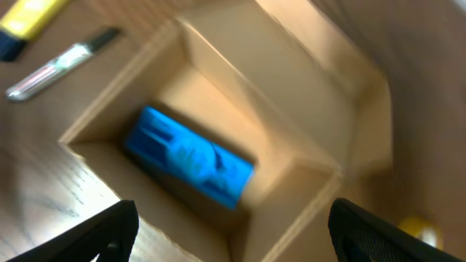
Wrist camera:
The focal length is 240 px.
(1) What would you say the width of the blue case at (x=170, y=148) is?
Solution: 5.4 centimetres
